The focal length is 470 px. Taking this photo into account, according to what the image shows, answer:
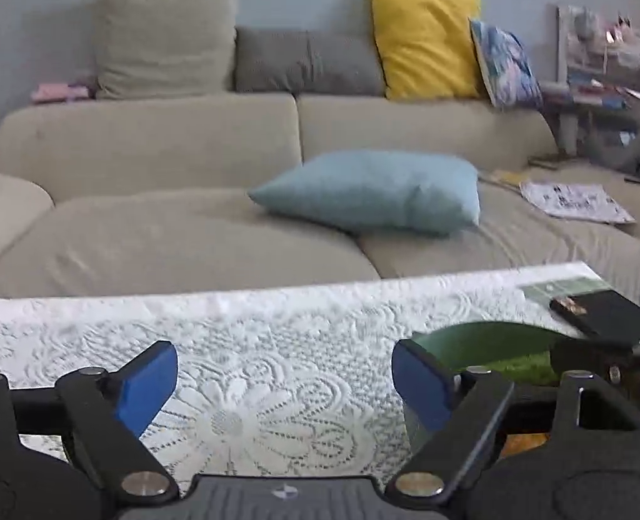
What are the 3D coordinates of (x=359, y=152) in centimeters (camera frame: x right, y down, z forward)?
(9.3, -24.6, 105.1)

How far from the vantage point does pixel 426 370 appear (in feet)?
0.40

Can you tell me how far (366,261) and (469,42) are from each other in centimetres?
108.0

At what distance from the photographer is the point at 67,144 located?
46.73 inches

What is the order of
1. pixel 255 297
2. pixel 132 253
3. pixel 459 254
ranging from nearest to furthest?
pixel 255 297 → pixel 132 253 → pixel 459 254

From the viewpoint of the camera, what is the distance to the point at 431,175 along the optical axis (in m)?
0.88

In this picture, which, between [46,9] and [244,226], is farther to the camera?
[46,9]

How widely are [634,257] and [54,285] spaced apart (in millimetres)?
1180

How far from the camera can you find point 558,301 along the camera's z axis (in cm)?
60.2

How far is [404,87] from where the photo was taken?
1.43m

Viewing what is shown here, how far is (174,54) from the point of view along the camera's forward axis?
127.0 centimetres

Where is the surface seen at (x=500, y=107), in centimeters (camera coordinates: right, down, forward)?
(64.0, -52.2, 148.2)

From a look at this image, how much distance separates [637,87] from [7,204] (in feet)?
7.47

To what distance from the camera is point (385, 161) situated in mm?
947

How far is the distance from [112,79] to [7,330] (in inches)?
40.17

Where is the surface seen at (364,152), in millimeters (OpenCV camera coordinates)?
(102, -240, 1030)

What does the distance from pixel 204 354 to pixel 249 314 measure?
0.10 metres

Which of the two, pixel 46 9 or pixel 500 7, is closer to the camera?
pixel 46 9

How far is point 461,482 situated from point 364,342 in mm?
476

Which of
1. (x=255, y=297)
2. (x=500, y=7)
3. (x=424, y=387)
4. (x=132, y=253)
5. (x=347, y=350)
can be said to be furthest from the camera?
(x=500, y=7)

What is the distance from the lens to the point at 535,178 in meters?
1.32

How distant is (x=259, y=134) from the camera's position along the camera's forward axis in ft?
4.35

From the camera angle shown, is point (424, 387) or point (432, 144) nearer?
point (424, 387)
